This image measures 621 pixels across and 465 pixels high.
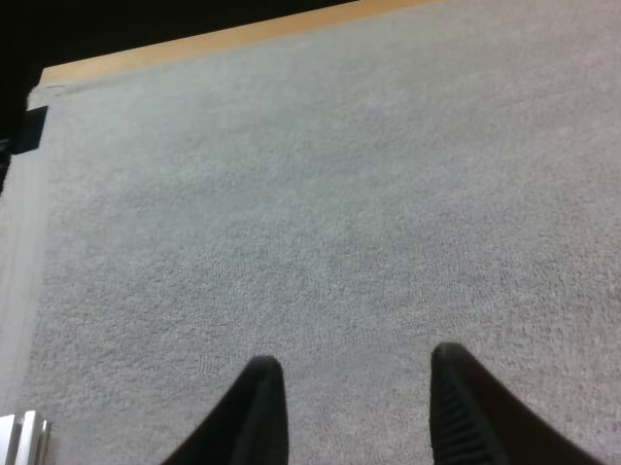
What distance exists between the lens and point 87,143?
22.82 inches

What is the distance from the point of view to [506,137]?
49.3 centimetres

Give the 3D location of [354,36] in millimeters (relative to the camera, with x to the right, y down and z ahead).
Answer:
(45, -200, 648)

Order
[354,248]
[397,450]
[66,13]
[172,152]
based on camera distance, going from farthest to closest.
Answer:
1. [66,13]
2. [172,152]
3. [354,248]
4. [397,450]

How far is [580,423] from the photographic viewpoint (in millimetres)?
315

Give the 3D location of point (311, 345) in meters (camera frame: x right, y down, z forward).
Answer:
(0.001, 0.068, 0.376)

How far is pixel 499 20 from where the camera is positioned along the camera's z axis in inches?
24.69

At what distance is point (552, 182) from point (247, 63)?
0.335 m

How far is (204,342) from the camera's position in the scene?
1.280 feet

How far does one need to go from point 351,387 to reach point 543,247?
0.520ft

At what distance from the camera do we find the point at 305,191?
48.3cm

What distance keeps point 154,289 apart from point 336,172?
0.166 meters

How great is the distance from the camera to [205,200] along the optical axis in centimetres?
49.4

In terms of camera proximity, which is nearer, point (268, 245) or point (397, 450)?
point (397, 450)

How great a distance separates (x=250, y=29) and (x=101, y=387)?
1.458ft

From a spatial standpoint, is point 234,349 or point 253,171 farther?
point 253,171

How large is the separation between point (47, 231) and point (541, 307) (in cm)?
36.4

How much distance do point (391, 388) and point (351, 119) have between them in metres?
0.270

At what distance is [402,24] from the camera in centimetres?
65.1

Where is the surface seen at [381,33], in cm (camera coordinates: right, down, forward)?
(7.2, -20.2, 64.5)

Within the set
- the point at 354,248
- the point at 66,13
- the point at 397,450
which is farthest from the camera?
the point at 66,13

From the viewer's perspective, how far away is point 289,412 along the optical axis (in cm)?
34.2

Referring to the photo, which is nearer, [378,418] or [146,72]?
[378,418]
